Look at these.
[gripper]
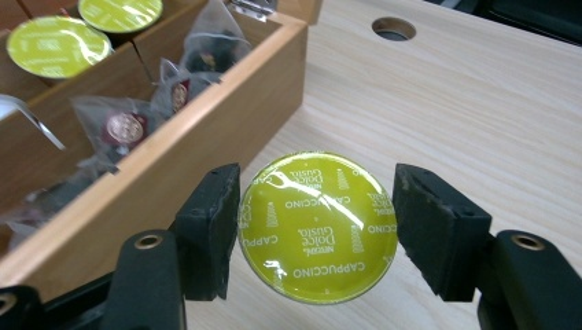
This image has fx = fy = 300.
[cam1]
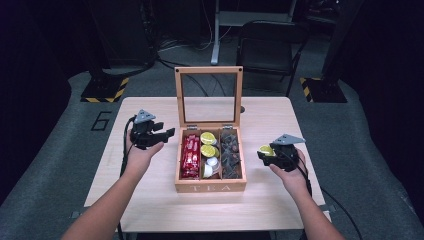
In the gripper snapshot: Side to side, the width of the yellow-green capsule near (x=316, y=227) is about 5 cm.
